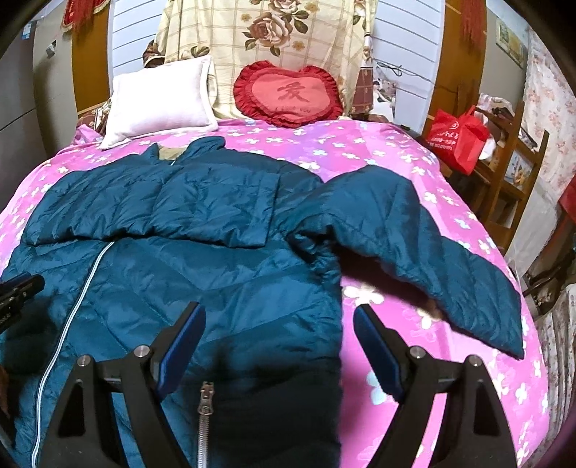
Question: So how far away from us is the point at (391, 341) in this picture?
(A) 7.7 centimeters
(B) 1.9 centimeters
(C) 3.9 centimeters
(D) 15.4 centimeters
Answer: A

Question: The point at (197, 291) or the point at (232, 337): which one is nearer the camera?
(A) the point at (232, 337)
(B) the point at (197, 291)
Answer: A

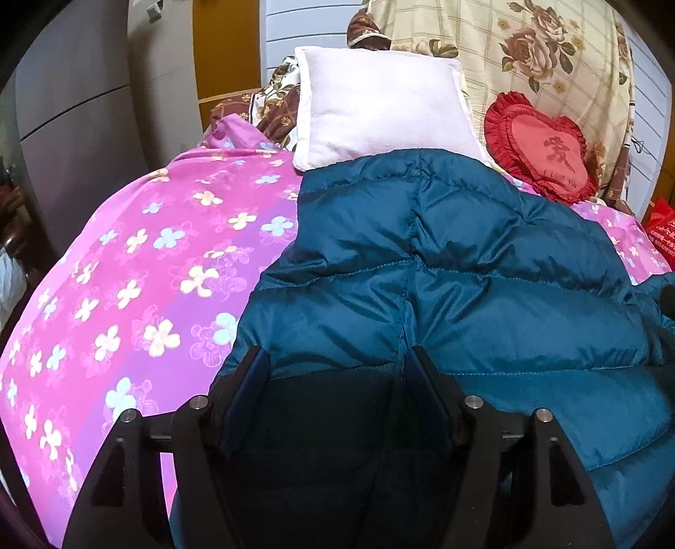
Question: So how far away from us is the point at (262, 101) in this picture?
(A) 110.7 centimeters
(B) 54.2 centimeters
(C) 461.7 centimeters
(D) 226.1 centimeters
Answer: B

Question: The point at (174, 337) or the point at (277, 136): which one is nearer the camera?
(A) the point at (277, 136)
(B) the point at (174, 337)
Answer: B

